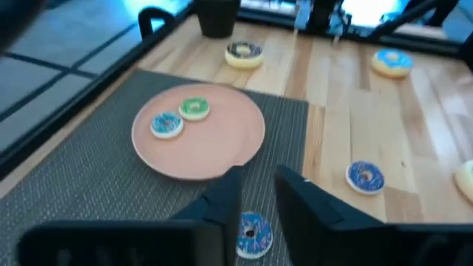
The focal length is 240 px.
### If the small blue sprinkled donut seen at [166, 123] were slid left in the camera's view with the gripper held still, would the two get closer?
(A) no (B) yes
(A)

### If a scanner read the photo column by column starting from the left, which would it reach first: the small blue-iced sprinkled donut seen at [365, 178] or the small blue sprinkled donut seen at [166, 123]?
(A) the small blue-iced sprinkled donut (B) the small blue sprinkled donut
(B)

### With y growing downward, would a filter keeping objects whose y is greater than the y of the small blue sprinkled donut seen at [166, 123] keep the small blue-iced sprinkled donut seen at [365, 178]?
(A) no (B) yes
(B)

